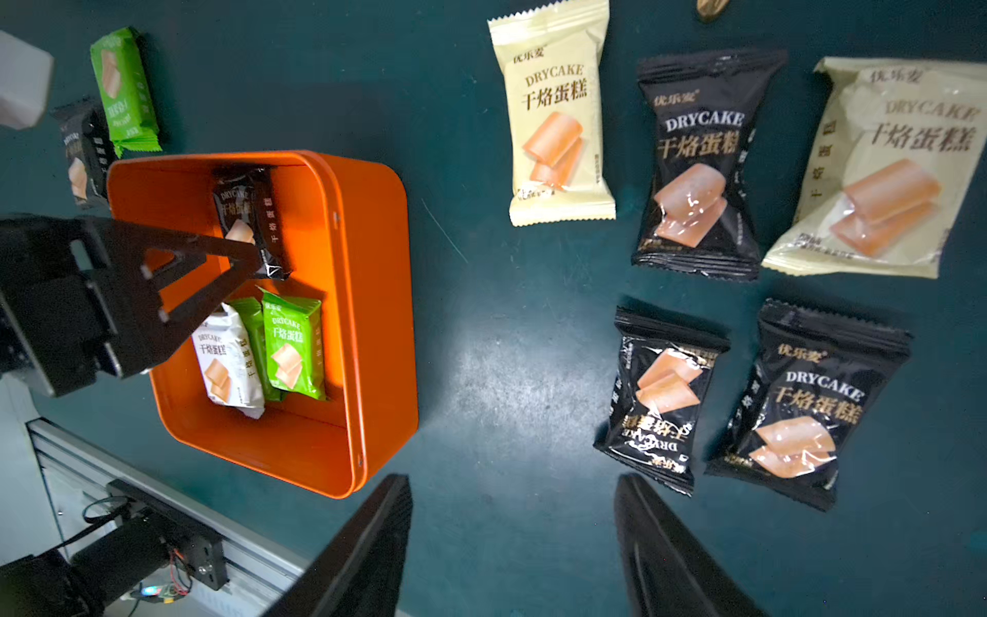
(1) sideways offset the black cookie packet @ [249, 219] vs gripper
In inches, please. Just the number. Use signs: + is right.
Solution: -7.2
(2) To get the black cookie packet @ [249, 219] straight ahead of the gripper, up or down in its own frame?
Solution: up
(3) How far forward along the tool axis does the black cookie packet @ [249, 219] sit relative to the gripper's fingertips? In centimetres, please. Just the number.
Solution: 18.0
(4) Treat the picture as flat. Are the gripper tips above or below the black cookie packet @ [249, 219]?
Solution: below
